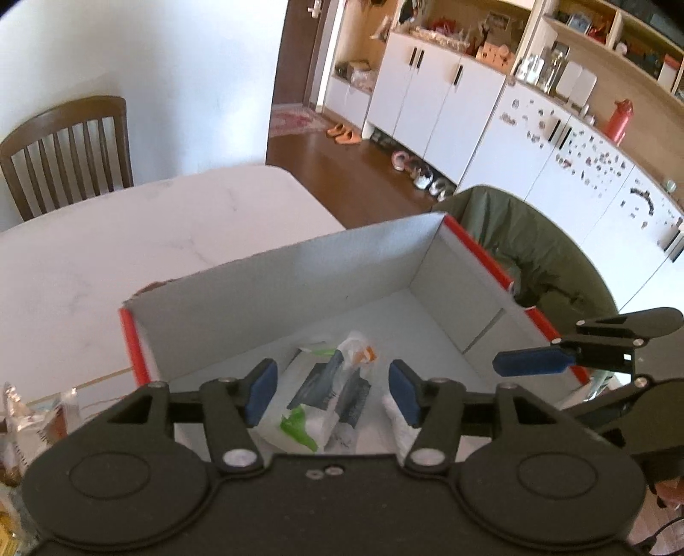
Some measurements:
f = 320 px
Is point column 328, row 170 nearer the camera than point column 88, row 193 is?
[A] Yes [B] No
[B]
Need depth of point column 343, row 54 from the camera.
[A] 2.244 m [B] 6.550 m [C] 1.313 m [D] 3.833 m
[A]
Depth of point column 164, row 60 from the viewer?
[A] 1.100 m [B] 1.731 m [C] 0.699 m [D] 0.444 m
[C]
